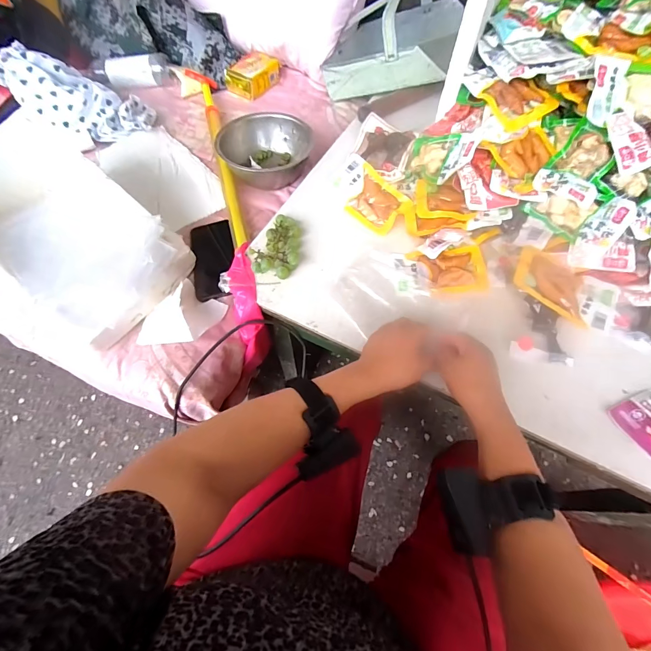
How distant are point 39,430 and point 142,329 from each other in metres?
0.623

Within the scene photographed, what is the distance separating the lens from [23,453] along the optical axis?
2.835ft

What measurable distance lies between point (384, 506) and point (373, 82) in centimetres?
93.1

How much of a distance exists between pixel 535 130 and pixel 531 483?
0.490m

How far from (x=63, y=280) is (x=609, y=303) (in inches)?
28.87

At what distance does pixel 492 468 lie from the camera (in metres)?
0.328

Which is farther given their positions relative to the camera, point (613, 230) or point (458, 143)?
point (458, 143)

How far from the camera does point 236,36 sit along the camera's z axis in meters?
0.871

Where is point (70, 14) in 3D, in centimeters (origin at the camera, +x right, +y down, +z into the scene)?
(-62.3, -76.2, 85.3)

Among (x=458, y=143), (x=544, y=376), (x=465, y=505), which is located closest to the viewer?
(x=465, y=505)

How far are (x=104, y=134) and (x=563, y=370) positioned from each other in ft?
3.252

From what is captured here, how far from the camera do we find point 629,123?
462mm

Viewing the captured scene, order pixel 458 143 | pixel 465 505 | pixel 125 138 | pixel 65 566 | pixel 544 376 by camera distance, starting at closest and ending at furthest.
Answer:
pixel 65 566 < pixel 465 505 < pixel 544 376 < pixel 458 143 < pixel 125 138

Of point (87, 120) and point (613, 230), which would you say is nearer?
point (613, 230)

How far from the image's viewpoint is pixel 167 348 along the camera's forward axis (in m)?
0.522

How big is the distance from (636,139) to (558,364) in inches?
12.29

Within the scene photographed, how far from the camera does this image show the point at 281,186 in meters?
0.673

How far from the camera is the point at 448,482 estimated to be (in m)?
0.318

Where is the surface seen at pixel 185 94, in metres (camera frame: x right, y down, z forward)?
(-0.340, -0.562, 0.851)

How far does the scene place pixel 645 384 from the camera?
0.447m

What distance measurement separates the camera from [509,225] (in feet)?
1.692

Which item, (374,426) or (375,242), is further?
(375,242)

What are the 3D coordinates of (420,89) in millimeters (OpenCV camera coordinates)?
(195, -484, 716)
